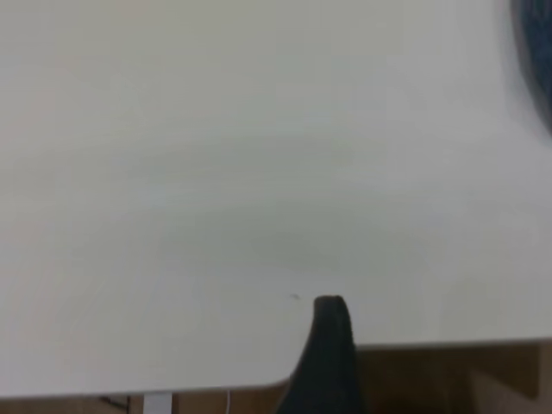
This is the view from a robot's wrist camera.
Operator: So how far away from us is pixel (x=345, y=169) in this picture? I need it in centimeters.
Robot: 46
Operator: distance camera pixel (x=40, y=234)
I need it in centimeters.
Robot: 41
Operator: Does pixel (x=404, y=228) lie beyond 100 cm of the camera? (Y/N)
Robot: N
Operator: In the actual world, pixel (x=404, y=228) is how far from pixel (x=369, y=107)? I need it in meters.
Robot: 0.13
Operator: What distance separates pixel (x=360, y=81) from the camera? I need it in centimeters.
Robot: 50
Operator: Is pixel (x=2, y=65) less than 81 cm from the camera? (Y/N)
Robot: Y
